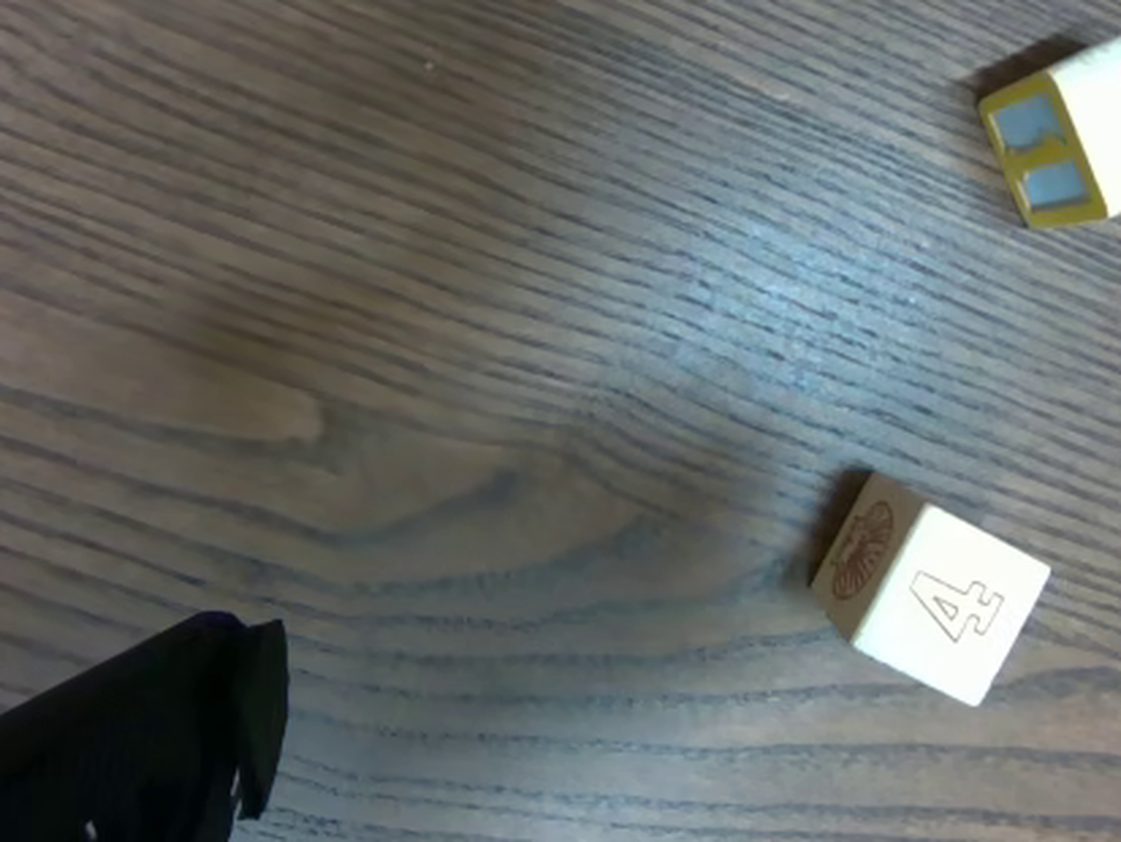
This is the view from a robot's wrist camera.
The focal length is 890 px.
the pale block near (x=929, y=588) width: 0.039 metres
distance from camera to the pale block near (x=929, y=588): 0.163 metres
